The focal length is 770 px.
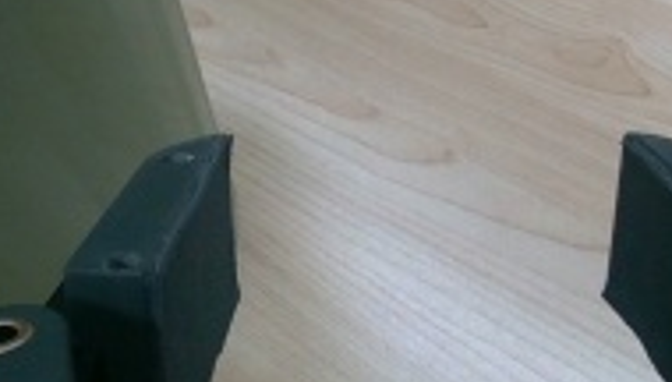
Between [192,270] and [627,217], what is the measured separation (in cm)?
5.5

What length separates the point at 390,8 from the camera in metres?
0.309

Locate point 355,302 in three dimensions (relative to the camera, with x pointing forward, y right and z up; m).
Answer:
(0.254, 0.007, -0.036)

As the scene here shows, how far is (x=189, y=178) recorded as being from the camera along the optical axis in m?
0.085

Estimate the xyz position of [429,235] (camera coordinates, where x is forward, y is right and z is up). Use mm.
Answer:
(262, 32, -15)

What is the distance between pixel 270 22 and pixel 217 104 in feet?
0.141

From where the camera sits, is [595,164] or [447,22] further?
[447,22]

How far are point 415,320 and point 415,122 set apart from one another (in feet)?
0.247

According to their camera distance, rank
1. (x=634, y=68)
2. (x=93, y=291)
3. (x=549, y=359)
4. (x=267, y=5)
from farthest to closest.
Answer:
(x=267, y=5), (x=634, y=68), (x=549, y=359), (x=93, y=291)

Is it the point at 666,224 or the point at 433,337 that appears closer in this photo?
the point at 666,224

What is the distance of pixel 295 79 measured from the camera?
0.298 meters

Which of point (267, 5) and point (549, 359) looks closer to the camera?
point (549, 359)

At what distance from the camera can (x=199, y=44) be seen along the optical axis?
313mm

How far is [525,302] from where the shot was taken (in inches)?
9.71

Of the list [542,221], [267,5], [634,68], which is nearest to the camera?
[542,221]

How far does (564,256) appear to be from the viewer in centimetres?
25.2

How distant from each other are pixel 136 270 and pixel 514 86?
0.777 feet

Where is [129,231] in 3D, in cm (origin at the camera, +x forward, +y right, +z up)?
(7.5, -2.0, -0.4)

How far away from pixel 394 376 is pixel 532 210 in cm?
7.3

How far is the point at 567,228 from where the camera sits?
0.840 ft

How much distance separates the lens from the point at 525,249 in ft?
0.835

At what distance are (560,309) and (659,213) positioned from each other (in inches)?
6.40

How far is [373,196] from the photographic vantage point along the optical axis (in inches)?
10.67
